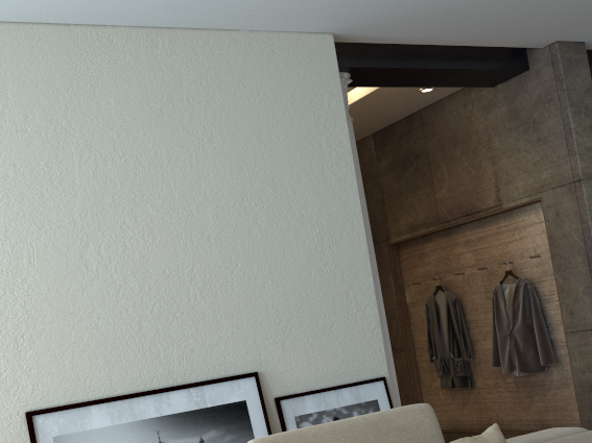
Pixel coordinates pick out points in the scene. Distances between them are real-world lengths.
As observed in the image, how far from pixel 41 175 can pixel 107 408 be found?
1156 millimetres

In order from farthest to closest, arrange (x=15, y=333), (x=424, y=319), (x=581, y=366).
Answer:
(x=424, y=319) > (x=581, y=366) > (x=15, y=333)

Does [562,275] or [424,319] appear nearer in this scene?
[562,275]

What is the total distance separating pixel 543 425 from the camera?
6.80 meters

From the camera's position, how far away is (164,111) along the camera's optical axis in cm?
486

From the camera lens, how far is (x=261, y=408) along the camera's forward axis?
4.74m

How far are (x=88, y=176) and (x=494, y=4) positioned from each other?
2.52 m

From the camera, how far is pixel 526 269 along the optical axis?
6.86 meters

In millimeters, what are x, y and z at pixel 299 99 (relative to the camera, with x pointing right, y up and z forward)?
(19, 685, 5261)

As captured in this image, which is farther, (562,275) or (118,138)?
(562,275)

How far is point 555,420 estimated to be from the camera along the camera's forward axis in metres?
6.68

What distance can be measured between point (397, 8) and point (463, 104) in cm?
215

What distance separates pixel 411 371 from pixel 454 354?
673 millimetres

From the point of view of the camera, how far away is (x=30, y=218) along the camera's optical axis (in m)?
4.43

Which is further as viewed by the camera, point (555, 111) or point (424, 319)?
point (424, 319)

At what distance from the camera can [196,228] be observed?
4817 mm

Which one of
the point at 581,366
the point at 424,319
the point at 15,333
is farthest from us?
the point at 424,319

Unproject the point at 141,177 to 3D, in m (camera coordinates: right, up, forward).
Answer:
(-0.78, 0.22, 4.73)

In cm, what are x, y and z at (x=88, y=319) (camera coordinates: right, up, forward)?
(-100, -47, 446)

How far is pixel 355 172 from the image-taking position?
17.5 feet

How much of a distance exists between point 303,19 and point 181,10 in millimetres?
732

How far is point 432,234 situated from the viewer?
25.7 ft

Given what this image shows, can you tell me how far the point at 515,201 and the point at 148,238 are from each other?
3.15 m
